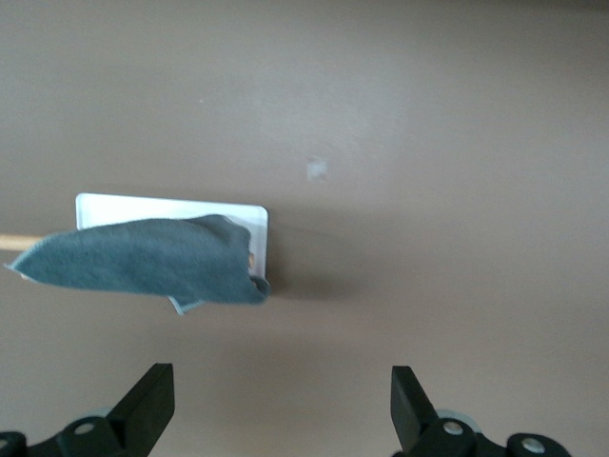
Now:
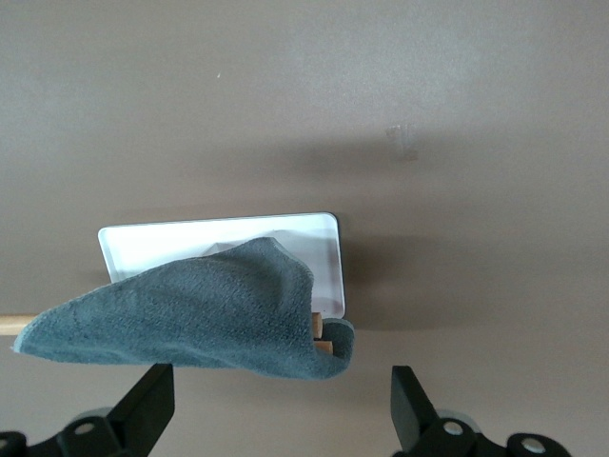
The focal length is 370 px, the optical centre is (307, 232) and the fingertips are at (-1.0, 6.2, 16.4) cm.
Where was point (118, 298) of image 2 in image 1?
[114, 232]
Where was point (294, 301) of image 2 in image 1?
[239, 244]
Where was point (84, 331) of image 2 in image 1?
[86, 250]
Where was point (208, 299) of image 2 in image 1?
[182, 238]
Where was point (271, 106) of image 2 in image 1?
[234, 128]
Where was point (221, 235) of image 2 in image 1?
[180, 211]
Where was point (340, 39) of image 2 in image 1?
[287, 96]
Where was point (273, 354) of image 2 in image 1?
[221, 277]
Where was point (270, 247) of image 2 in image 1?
[221, 219]
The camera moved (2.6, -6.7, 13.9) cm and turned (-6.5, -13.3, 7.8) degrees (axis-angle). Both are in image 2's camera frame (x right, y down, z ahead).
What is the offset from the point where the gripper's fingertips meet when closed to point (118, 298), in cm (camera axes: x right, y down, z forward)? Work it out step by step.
Same point in image 1: (114, 232)
Lens distortion: small
Without the rotation = (114, 232) rotated by (6.5, 13.3, -7.8) degrees = (211, 210)
Disparity in x = 211 - 118 = 93 px
Pixels from centre = 211 - 307 = -96 px
Depth = (focal length * move right - pixels from centre * move ahead) / disparity = (370 * 2.6 - (-96) * 13.9) / 93 = (962 - (-1334.4)) / 93 = 2296.4 / 93 = 24.7 cm
Right of the camera = (x - centre x) * depth / focal length = (118 - 307) * 24.7 / 370 = -12.6 cm
Down from the camera = (y - centre y) * depth / focal length = (298 - 232) * 24.7 / 370 = 4.4 cm
Offset = (right, down, depth) - fingertips = (-12.6, 4.4, 24.7) - (-1.0, 6.2, 16.4) = (-11.6, -1.8, 8.3) cm
Would closing now pinch that exact spot? no
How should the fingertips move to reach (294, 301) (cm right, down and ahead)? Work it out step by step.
Same point in image 1: (239, 244)
Lens distortion: small
Without the rotation = (239, 244) rotated by (6.5, 13.3, -7.8) degrees = (325, 205)
Disparity in y = 205 - 301 = -96 px
Pixels from centre = 205 - 232 = -27 px
Depth = (focal length * move down - pixels from centre * move ahead) / disparity = (370 * (-6.7) - (-27) * 13.9) / (-96) = (-2479 - (-375.3)) / (-96) = -2103.7 / (-96) = 21.9 cm
Right of the camera = (x - centre x) * depth / focal length = (294 - 307) * 21.9 / 370 = -0.8 cm
Down from the camera = (y - centre y) * depth / focal length = (301 - 232) * 21.9 / 370 = 4.1 cm
Offset = (right, down, depth) - fingertips = (-0.8, 4.1, 21.9) - (-1.0, 6.2, 16.4) = (0.2, -2.1, 5.5) cm
Would closing now pinch that exact spot? no
